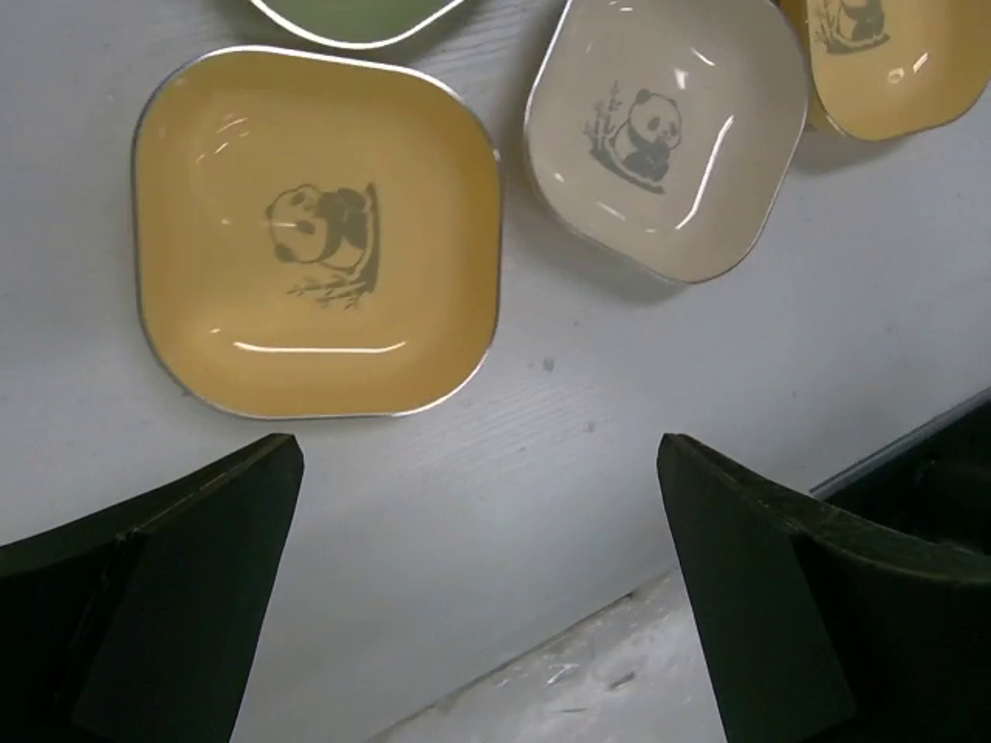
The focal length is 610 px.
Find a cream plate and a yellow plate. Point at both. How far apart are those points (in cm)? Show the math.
Cream plate: pixel (666, 112), depth: about 32.0 cm
Yellow plate: pixel (318, 194), depth: about 26.9 cm
Difference in the image plane: about 18.0 cm
Depth difference = 32.0 - 26.9 = 5.1 cm
Total distance = sqrt(difference in the image plane^2 + depth difference^2) = sqrt(18.0^2 + 5.1^2) = 18.7 cm
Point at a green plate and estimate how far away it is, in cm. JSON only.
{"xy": [342, 23], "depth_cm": 25.9}
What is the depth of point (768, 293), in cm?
36.6
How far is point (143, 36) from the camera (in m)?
0.236
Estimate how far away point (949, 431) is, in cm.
44.4
